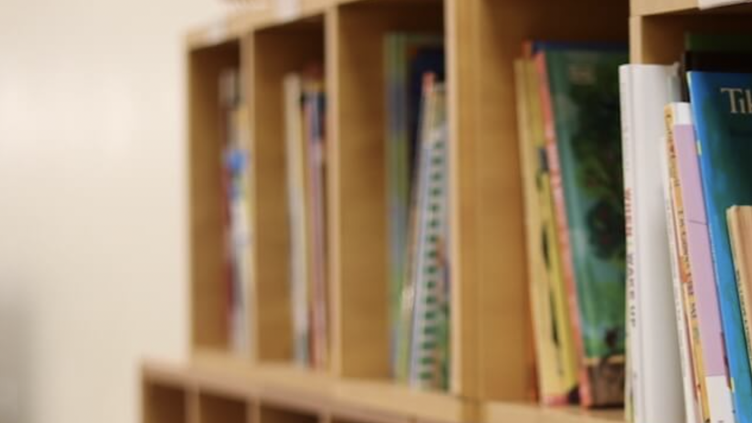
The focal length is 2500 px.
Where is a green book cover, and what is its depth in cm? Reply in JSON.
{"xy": [589, 206], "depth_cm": 196.4}
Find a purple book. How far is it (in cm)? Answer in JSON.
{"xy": [703, 280], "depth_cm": 169.7}
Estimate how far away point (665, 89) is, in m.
1.748
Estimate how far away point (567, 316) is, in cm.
198.6
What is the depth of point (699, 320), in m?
1.697
